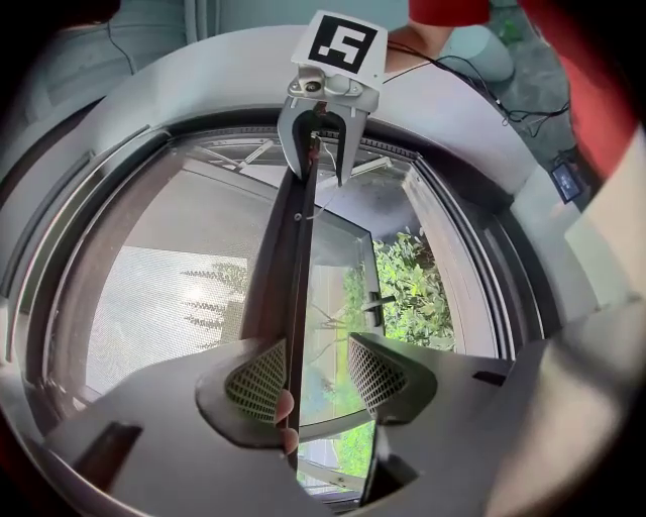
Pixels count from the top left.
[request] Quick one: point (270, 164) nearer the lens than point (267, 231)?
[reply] No
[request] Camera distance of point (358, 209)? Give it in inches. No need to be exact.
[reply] 26in
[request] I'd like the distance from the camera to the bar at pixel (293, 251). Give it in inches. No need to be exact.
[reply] 5in
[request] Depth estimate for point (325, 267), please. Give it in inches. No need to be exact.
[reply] 20in
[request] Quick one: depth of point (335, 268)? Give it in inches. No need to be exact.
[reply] 20in
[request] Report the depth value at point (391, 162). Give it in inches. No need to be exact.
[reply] 15in
